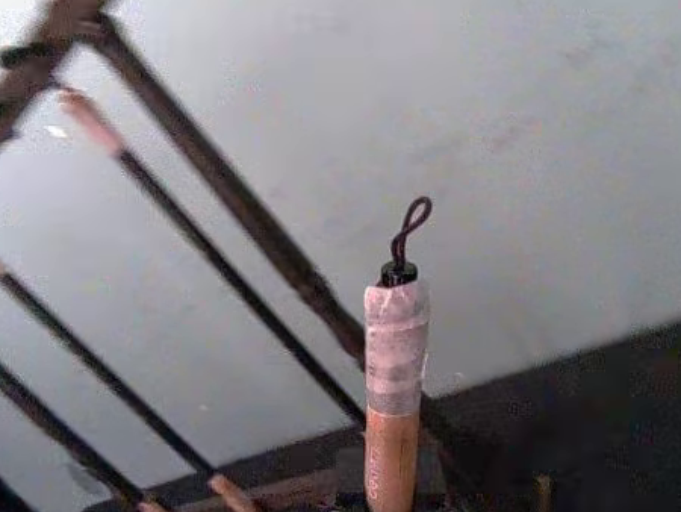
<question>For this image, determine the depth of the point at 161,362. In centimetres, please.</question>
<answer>Maybe 62.1cm.</answer>
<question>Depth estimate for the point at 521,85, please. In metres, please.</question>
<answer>Approximately 0.344m.</answer>
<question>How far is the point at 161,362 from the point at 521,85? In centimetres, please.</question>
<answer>I'd say 45.3cm.</answer>
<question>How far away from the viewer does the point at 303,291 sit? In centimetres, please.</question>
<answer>Close to 24.1cm.</answer>
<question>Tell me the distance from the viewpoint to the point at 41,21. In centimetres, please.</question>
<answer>Roughly 21.4cm from the viewpoint.</answer>
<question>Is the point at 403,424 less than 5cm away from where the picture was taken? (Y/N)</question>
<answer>N</answer>
